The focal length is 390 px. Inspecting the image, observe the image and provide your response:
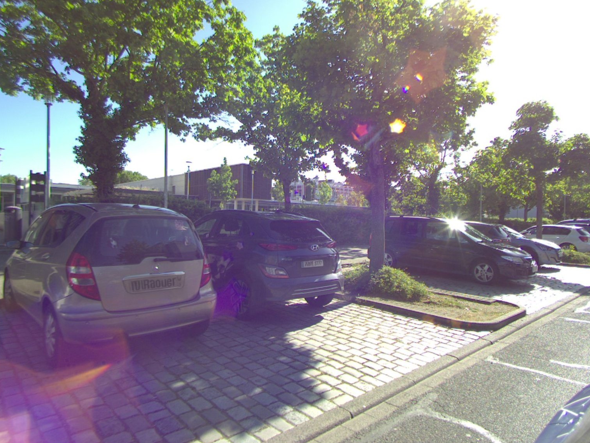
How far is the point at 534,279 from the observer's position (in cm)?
1071

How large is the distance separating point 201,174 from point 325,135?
177ft

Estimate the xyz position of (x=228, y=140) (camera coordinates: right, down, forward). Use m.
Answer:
(-3.22, -3.74, 18.21)

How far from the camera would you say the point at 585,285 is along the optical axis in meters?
9.86

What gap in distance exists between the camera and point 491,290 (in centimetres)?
863

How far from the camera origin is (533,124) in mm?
15598

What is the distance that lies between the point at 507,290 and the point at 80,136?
12.6 m

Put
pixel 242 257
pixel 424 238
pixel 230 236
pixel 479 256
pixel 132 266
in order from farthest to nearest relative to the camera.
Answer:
pixel 424 238 > pixel 479 256 > pixel 230 236 > pixel 242 257 > pixel 132 266

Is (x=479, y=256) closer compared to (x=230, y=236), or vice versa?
(x=230, y=236)

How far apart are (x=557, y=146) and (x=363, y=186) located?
35.3 ft

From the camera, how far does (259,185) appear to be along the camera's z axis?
54.6 metres

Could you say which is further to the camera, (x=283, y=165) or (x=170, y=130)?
(x=283, y=165)

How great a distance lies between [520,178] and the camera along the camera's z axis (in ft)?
54.9

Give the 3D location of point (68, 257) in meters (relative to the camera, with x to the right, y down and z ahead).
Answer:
(-2.16, 0.33, 3.53)

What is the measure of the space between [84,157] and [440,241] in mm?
10674

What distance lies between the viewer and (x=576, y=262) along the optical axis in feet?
48.4

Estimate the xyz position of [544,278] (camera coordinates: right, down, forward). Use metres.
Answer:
(6.53, 1.45, 10.77)

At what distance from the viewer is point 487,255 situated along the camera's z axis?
992cm

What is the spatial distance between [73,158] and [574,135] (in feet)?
61.7

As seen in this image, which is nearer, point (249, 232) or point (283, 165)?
point (249, 232)

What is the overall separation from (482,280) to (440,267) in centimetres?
103

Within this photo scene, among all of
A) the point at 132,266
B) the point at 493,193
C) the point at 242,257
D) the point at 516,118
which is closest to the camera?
the point at 132,266

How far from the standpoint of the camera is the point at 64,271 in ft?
11.5
